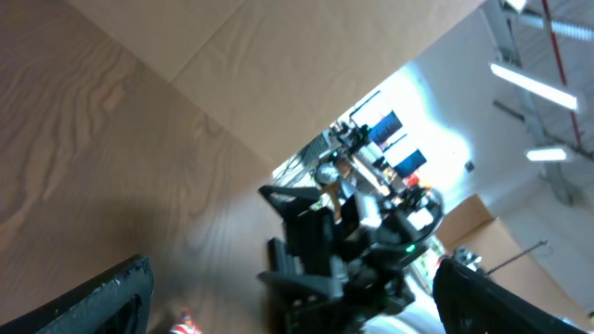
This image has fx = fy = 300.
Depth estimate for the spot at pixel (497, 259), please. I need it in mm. Approximately 3214 millimeters.
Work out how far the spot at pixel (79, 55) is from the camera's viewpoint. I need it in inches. That's 22.0 inches.
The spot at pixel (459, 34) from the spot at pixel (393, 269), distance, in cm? Close to 404.5 centimeters.
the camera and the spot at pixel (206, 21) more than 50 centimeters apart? Yep.
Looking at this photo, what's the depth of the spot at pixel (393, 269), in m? The spot at pixel (393, 269) sits about 0.414 meters away.
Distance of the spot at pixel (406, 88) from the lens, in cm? About 378.3 centimeters from the camera.
